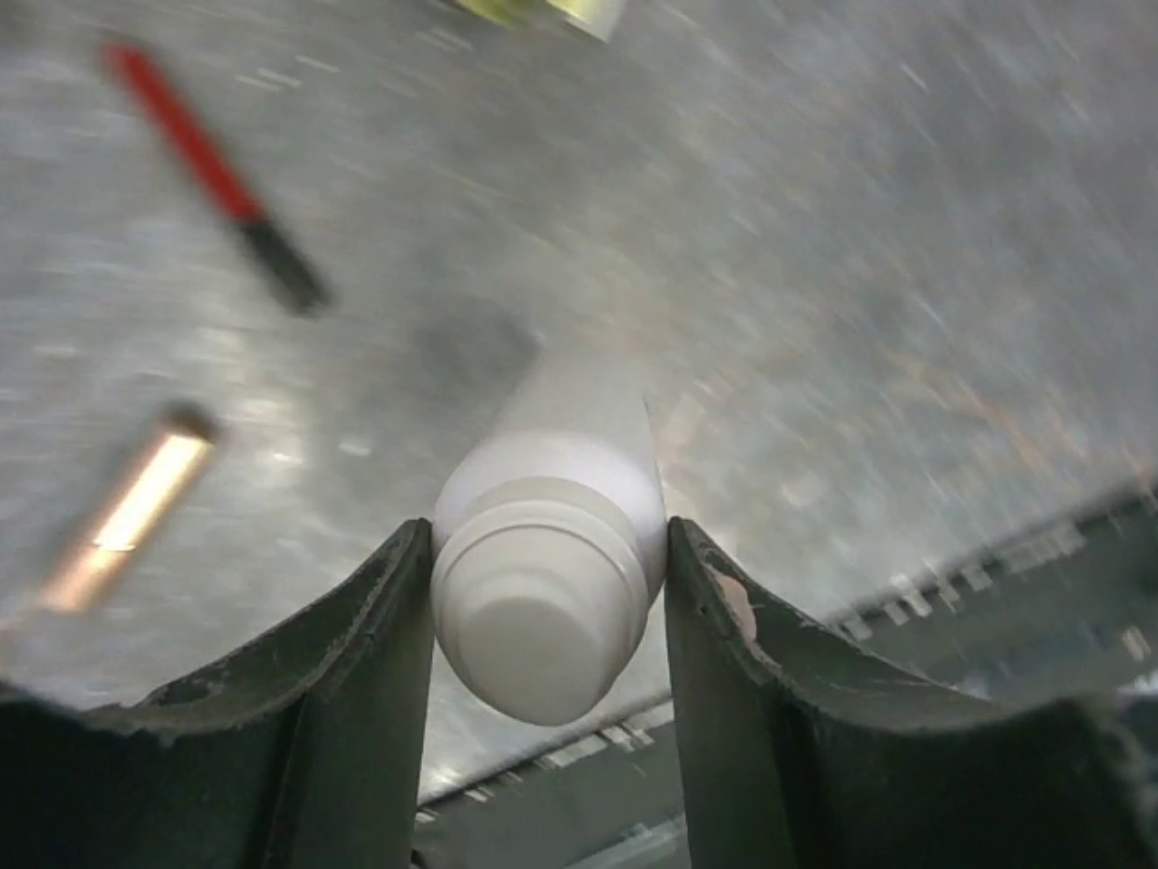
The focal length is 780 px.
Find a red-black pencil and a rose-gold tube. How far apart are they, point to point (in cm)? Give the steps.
Red-black pencil: pixel (301, 290), depth ≈ 27.6 cm
Rose-gold tube: pixel (172, 457), depth ≈ 26.9 cm
Gap in the image plane ≈ 7.2 cm
Depth gap = 27.6 - 26.9 = 0.7 cm
Straight-line distance = √(gap in the image plane² + depth gap²) = √(7.2² + 0.7²) = 7.2 cm
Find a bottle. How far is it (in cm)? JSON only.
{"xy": [550, 506], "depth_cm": 12.4}
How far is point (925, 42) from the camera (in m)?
0.313
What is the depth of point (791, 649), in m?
0.085
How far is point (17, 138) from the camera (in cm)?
25.1
